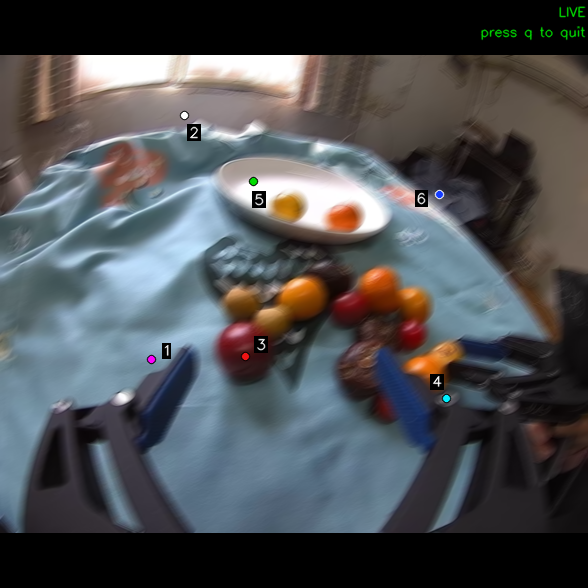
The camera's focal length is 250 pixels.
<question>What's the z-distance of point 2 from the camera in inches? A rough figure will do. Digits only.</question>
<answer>30</answer>
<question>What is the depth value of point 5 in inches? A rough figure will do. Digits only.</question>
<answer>14</answer>
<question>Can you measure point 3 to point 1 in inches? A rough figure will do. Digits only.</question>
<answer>3</answer>
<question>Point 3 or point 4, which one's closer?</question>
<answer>point 4</answer>
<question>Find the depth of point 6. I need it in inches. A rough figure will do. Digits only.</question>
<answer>38</answer>
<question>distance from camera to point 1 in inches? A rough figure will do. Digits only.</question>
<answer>6</answer>
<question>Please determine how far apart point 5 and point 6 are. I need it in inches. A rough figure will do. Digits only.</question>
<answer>40</answer>
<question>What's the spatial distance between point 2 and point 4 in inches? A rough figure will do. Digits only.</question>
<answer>47</answer>
